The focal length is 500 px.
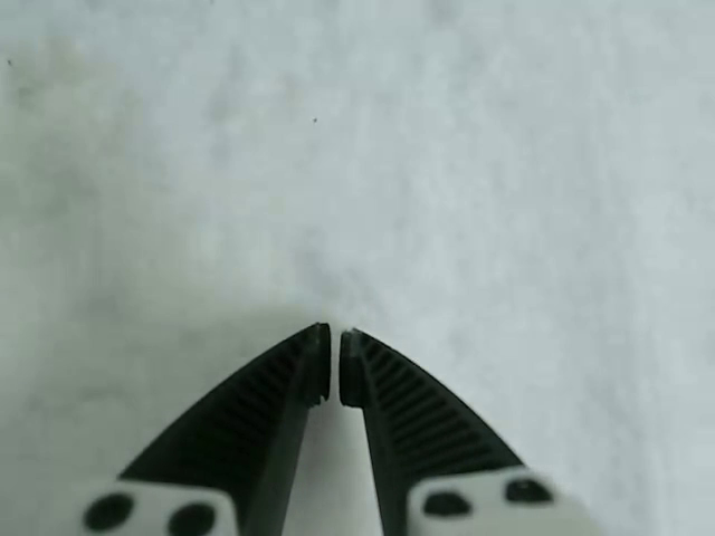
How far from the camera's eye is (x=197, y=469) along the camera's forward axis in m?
0.082

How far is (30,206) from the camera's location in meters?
0.139

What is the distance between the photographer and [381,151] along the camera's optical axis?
13.9cm

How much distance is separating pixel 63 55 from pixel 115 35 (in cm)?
1.6

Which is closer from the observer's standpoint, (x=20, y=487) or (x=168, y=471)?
(x=168, y=471)

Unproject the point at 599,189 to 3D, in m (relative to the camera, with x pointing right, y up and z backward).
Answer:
(0.062, 0.021, -0.137)

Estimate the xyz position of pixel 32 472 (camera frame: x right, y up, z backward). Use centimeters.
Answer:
(-8.9, -5.4, -13.3)

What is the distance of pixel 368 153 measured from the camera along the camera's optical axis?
0.456 ft

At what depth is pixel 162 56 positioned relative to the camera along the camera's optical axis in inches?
5.61

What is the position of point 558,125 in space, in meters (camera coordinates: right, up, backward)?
(0.052, 0.039, -0.139)

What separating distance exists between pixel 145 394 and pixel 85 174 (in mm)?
63

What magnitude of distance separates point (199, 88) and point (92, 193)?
4.1 centimetres

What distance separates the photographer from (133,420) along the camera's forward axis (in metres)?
0.134

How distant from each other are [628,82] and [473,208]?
56 mm

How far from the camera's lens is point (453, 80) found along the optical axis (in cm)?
14.0

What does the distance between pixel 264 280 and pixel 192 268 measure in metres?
0.020

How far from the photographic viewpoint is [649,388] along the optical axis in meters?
0.132

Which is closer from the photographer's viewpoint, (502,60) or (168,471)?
(168,471)

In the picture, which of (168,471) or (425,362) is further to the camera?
(425,362)

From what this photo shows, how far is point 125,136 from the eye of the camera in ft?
0.461

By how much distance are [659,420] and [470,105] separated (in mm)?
97
